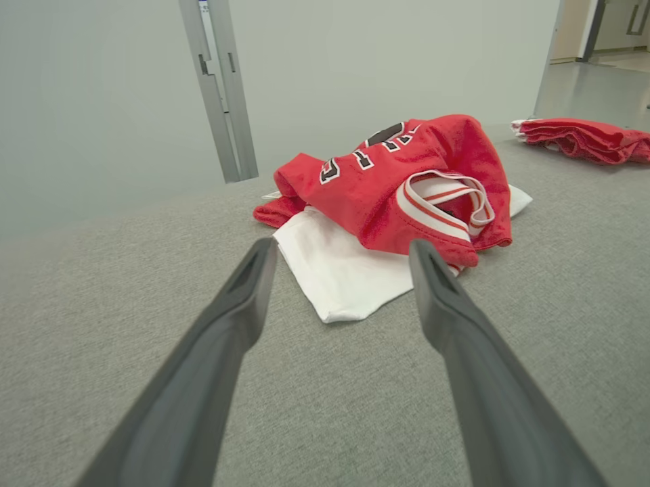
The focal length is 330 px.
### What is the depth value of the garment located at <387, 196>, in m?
It's about 0.259 metres away.

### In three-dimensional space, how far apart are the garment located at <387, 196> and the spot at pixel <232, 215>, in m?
Best guess: 0.186 metres.

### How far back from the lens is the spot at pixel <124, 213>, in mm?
That's 394 millimetres.

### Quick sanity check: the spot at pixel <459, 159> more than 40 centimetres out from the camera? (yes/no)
No

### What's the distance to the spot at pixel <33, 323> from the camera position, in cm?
25.2 centimetres from the camera.

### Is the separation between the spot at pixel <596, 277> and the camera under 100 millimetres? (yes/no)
No

